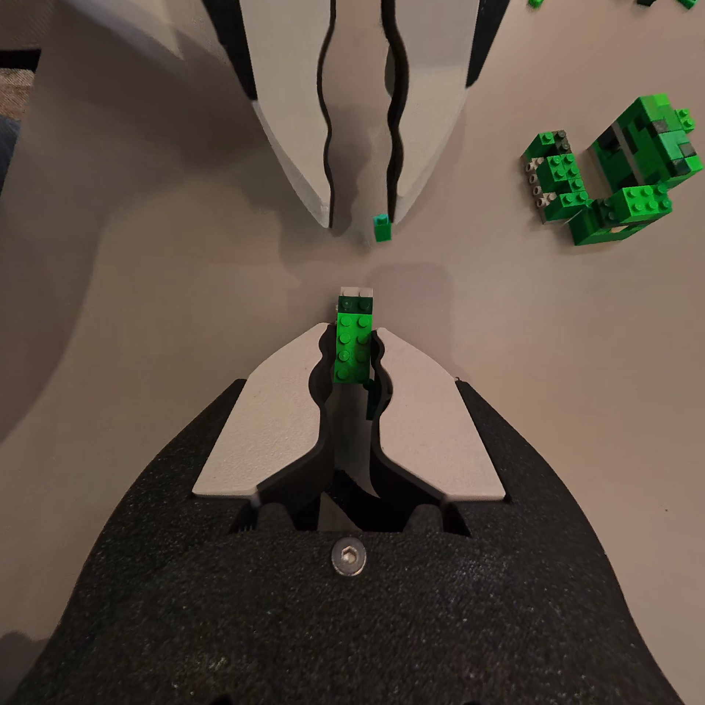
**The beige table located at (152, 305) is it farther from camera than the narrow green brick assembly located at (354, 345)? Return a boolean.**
true

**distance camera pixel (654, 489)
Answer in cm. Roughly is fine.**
approximately 15cm

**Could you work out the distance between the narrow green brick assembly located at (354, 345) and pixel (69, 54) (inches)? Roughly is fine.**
approximately 10in

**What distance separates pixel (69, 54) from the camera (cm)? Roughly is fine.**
approximately 18cm

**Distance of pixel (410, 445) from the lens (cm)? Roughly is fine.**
approximately 7cm

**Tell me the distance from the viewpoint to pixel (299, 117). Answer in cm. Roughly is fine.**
approximately 11cm

